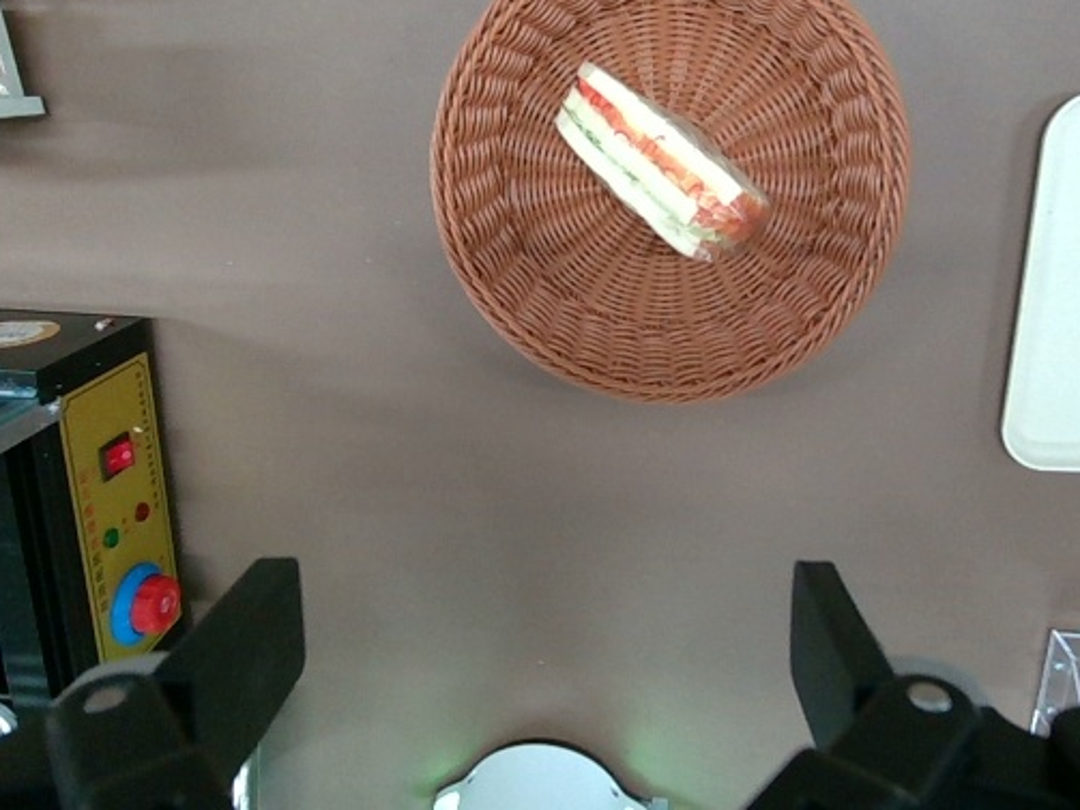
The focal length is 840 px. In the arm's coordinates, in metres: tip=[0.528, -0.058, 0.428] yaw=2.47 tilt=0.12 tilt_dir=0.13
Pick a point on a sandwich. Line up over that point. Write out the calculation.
Sandwich: at (660, 162)
Where the gripper would land: (644, 230)
Error right in the picture ~ 0.013 m
Error up in the picture ~ 0.051 m
Picture right, in the arm's axes = (cos(yaw), sin(yaw)) = (cos(2.47), sin(2.47)) = (-0.783, 0.622)
Picture up, in the arm's axes = (-sin(yaw), cos(yaw)) = (-0.622, -0.783)
Move = error right * picture right + error up * picture up = 0.013 * (-0.783, 0.622) + 0.051 * (-0.622, -0.783) = (-0.042, -0.032) m
Goal = tip + move = (0.528, -0.058) + (-0.042, -0.032) = (0.486, -0.090) m
Distance to move = sqrt((-0.042)**2 + (-0.032)**2) = 0.053 m
Already lined up (within 0.02 m)? 0.053 >= 0.02, so no
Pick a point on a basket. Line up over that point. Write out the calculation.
Basket: at (505, 276)
Where the gripper would land: (644, 230)
Error right in the picture ~ -0.092 m
Error up in the picture ~ -0.029 m
Picture right, in the arm's axes = (cos(yaw), sin(yaw)) = (cos(2.47), sin(2.47)) = (-0.783, 0.622)
Picture up, in the arm's axes = (-sin(yaw), cos(yaw)) = (-0.622, -0.783)
Move = error right * picture right + error up * picture up = -0.092 * (-0.783, 0.622) + (-0.029) * (-0.622, -0.783) = (0.090, -0.035) m
Goal = tip + move = (0.528, -0.058) + (0.090, -0.035) = (0.618, -0.093) m
Distance to move = sqrt(0.090**2 + (-0.035)**2) = 0.097 m
Already lined up (within 0.02 m)? 0.097 >= 0.02, so no
